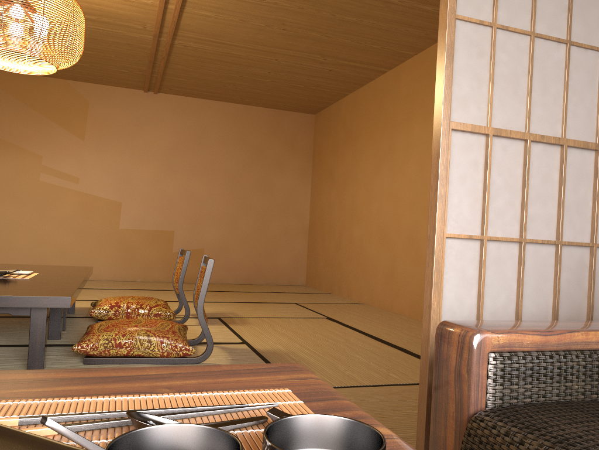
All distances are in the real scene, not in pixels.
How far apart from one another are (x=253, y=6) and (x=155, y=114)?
3135 millimetres

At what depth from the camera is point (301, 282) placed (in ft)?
24.7

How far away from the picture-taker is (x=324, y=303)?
5.58 metres

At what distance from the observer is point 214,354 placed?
2.92 metres

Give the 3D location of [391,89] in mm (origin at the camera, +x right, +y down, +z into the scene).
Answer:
(961, -1521, 5412)

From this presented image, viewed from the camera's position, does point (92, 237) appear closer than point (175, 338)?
No

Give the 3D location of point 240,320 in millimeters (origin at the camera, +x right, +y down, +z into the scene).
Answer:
(-467, 677, 4118)

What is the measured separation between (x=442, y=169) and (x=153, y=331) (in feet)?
6.09

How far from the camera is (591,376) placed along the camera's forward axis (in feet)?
3.29

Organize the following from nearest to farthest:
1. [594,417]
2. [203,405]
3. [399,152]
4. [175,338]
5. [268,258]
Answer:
1. [203,405]
2. [594,417]
3. [175,338]
4. [399,152]
5. [268,258]

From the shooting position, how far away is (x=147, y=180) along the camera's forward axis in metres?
6.82

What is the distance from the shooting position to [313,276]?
728cm

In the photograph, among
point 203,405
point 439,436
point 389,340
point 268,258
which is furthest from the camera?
point 268,258

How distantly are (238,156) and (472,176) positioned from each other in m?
4.86

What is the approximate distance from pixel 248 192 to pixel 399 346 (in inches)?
169

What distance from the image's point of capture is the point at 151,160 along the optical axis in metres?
6.84

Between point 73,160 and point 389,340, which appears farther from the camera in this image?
point 73,160

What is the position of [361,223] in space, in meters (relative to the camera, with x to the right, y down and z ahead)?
(0.70, -0.14, 5.92)

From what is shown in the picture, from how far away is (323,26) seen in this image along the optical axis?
4.43m

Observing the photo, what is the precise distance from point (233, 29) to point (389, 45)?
4.71ft

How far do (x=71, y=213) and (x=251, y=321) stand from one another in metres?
3.60

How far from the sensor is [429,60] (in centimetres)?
476

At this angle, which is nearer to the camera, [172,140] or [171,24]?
[171,24]
